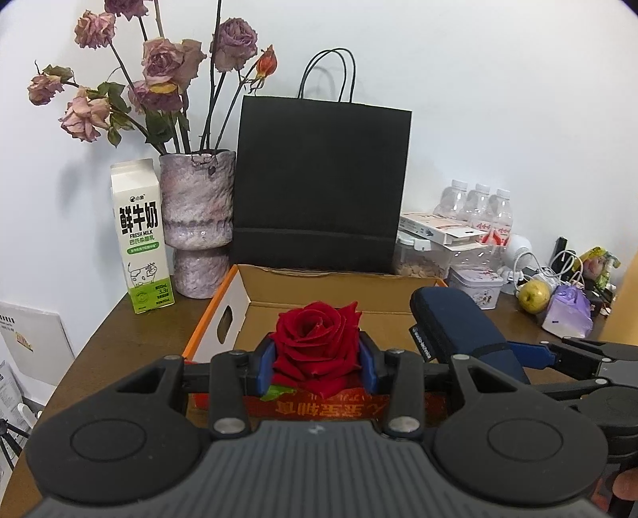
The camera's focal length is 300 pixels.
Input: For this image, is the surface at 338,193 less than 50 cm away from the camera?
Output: yep
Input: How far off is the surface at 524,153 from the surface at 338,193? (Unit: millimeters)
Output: 477 mm
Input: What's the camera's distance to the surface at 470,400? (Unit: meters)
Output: 0.066 m
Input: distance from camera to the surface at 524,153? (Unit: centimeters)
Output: 52.3 cm
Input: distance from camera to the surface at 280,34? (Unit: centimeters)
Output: 40.7 cm
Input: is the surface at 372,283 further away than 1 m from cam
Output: nope
